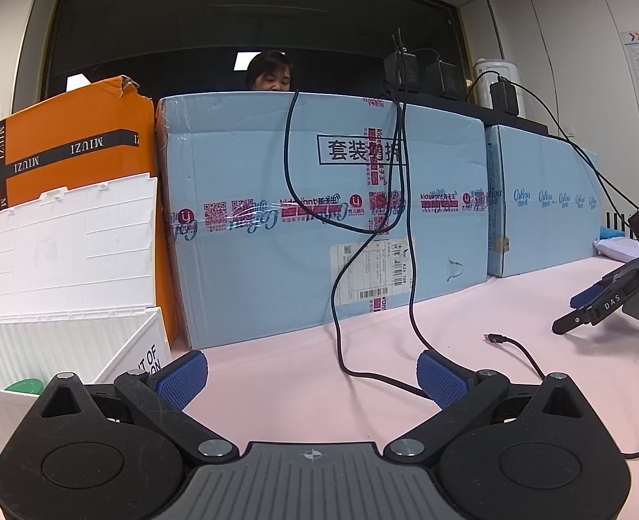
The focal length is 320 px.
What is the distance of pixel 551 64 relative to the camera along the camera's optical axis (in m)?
1.605

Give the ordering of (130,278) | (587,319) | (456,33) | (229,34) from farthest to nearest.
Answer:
(229,34), (456,33), (587,319), (130,278)

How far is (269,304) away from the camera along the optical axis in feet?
1.188

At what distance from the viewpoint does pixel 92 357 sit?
188mm

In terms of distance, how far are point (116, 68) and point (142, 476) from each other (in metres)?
3.657

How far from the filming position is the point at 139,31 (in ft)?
6.788

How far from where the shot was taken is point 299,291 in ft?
1.227

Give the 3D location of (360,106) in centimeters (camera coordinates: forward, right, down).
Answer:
(37.2, 5.2, -19.1)

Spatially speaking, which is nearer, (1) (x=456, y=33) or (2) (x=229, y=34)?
(1) (x=456, y=33)

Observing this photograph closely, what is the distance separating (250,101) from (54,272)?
25.8 centimetres

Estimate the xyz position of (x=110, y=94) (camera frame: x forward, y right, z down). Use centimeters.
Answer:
(21.6, -18.1, -14.8)

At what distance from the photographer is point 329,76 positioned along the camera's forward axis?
329.0cm

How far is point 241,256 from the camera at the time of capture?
1.117ft

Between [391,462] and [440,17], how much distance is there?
3.560 meters

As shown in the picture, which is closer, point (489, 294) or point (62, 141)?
point (62, 141)

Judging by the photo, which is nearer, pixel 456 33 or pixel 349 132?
pixel 349 132

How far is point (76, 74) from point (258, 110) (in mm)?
3347

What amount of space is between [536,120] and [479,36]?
1033 millimetres

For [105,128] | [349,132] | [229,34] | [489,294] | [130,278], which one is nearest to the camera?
[130,278]

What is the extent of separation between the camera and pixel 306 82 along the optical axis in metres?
3.244

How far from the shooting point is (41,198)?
198mm

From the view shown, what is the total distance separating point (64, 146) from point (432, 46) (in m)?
3.510

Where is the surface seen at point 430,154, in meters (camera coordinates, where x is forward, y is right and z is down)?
(0.422, 0.156, -0.148)
